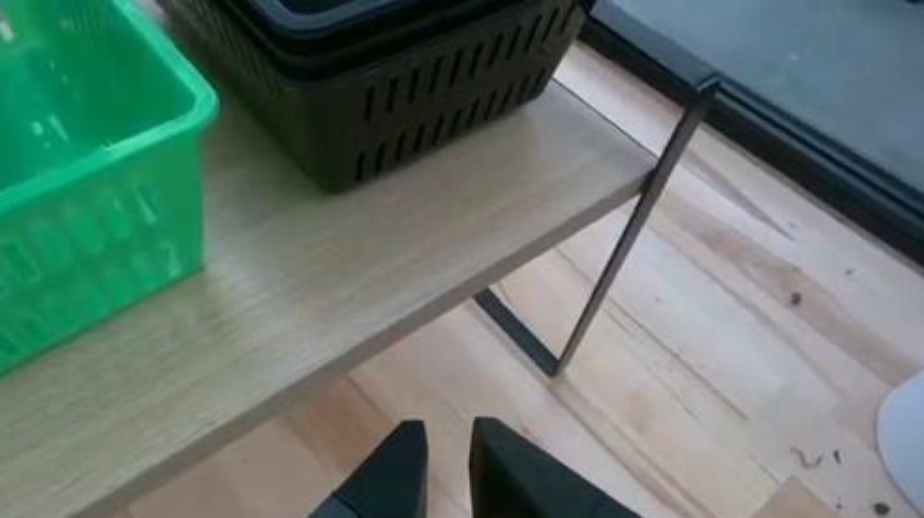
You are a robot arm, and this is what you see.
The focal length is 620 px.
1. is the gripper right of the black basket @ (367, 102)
Yep
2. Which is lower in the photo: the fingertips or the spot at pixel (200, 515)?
The spot at pixel (200, 515)
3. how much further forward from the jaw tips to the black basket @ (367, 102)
7.8 centimeters
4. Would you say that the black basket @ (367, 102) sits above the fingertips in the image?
Yep
